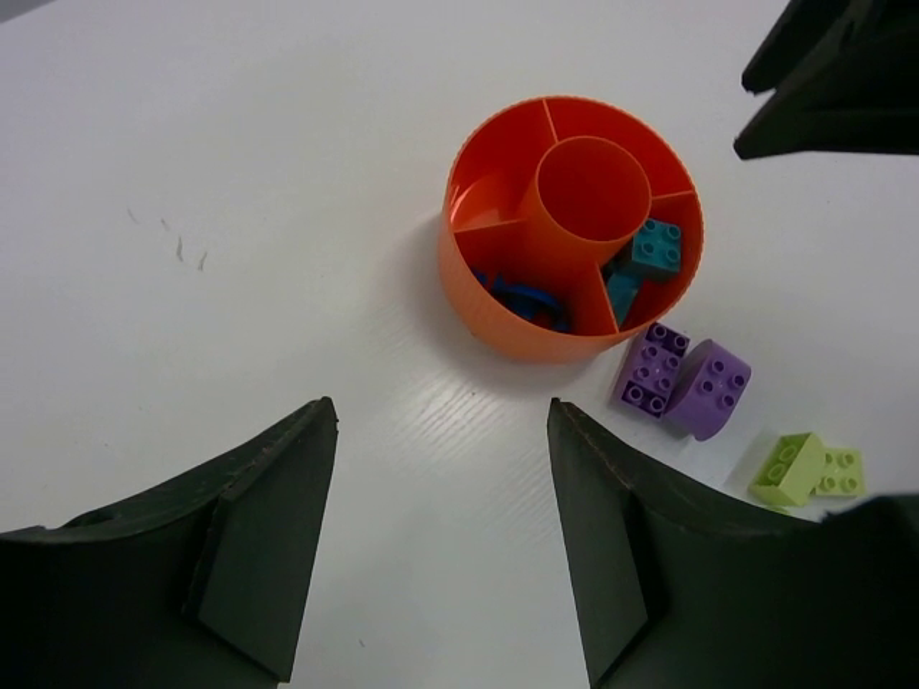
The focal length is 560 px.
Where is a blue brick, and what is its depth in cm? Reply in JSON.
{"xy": [652, 254], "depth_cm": 32.4}
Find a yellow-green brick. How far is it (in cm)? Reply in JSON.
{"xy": [790, 474], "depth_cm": 35.8}
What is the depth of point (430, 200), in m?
0.403
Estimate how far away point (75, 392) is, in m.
0.339
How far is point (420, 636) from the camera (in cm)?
33.1
